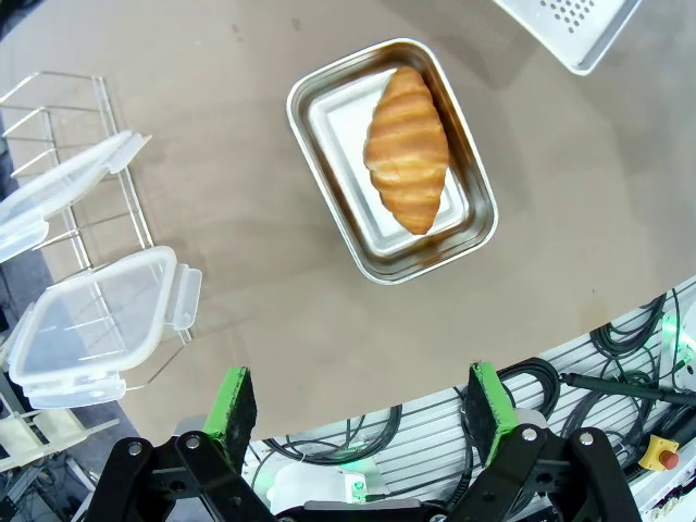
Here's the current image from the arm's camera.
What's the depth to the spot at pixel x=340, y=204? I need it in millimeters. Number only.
356
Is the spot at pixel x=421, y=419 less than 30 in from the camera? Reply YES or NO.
YES.
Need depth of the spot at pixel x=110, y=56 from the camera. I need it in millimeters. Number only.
320
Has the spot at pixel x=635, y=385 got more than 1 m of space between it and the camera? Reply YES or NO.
NO.
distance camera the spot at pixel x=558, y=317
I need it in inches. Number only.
15.7
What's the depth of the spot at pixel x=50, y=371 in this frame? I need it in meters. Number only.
0.251
